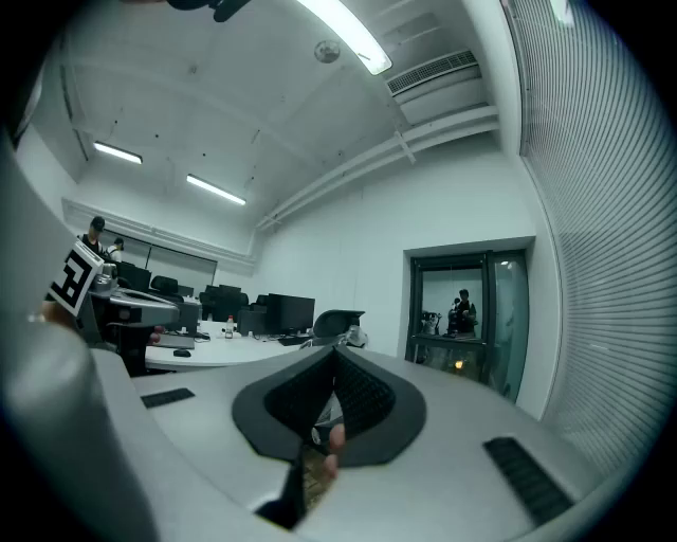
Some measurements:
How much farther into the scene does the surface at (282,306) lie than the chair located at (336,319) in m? Measured from the camera, the surface at (282,306) sits behind the chair located at (336,319) by 0.73 m.
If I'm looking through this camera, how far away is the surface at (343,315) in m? From the lens, the surface at (343,315) is about 0.85 m away.
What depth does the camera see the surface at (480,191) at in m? The surface at (480,191) is at a depth of 1.06 m.
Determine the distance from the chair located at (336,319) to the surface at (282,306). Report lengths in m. The surface at (282,306) lies at a distance from the chair located at (336,319) of about 0.93 m.
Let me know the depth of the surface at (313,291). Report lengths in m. The picture puts the surface at (313,291) at a depth of 2.30 m.
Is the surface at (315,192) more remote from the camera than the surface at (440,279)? yes
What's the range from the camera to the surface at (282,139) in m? In camera coordinates, the surface at (282,139) has a depth of 1.80 m.
